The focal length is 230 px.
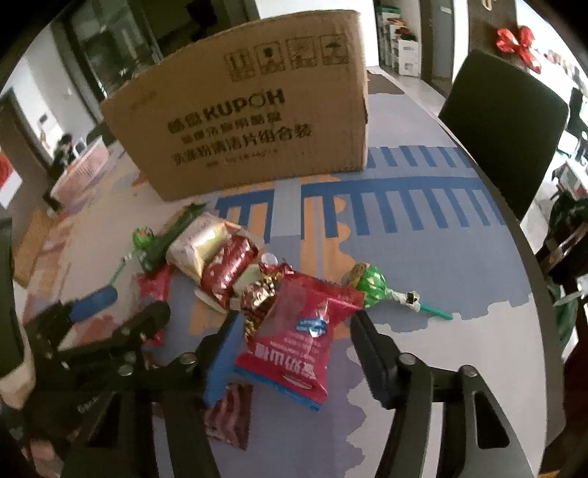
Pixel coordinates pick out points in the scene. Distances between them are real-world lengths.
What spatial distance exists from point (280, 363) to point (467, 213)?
7.40 inches

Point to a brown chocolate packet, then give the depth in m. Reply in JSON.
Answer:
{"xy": [231, 415], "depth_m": 0.108}

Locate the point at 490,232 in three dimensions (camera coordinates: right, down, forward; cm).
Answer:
(16.5, -1.8, 14.2)

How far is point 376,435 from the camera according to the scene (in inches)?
3.68

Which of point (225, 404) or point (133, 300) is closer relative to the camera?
point (225, 404)

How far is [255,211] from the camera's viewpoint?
198 mm

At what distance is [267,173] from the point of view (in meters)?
0.20

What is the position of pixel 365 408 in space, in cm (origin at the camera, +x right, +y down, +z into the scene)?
(3.9, 9.0, 10.5)

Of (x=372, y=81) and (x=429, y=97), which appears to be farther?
(x=429, y=97)

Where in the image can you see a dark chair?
[503,121]

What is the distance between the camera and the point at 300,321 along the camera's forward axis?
11.0 centimetres

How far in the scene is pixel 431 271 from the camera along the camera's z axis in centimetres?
13.9

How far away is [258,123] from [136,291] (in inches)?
7.44

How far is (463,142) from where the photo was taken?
0.46 m

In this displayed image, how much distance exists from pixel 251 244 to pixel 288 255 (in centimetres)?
2.9

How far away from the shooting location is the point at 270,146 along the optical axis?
0.575ft

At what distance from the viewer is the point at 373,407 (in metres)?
0.10

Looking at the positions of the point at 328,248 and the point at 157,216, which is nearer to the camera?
the point at 328,248

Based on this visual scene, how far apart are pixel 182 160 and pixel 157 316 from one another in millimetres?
142
